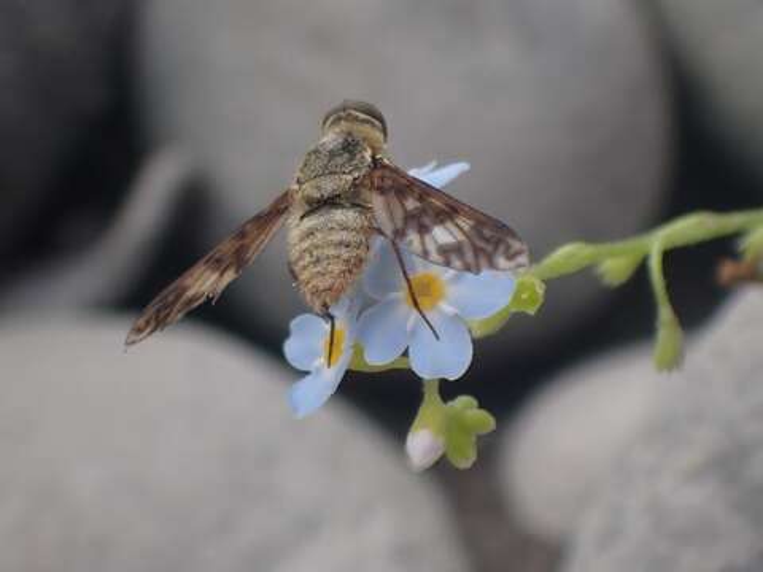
Operator: Give me the range from the camera to the flower cluster. Measure in cm.
Robot: The depth of the flower cluster is 9.8 cm.
Operator: Is the bee fly less than 8 cm away from where the picture was taken? Answer yes or no.
Robot: no
Operator: Do you think the spot at 671,467 or the spot at 326,180 is closer to the camera?
Robot: Of the spot at 671,467 and the spot at 326,180, nearest the camera position is the spot at 326,180.
